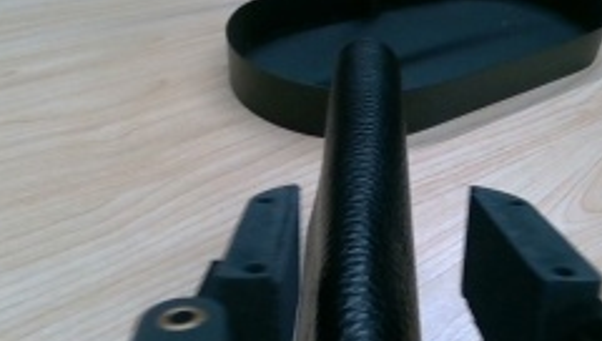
Q1. Along the viewing direction, how far away is point (292,109)? Use metres. Reply in plain English.
A1. The scene depth at point (292,109) is 0.295 m.

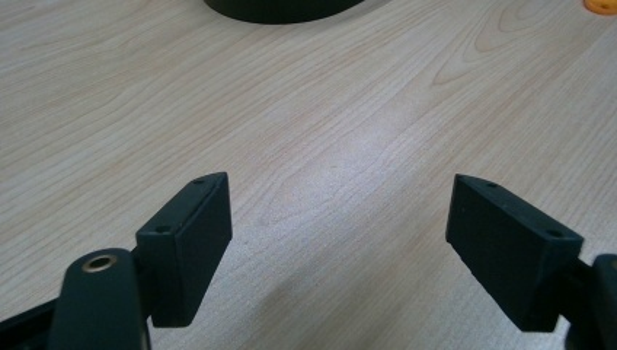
Q2. Along the viewing direction, how far away is point (154,48)? Use metres. Reply in plain English.
A2. The scene depth at point (154,48) is 0.215 m.

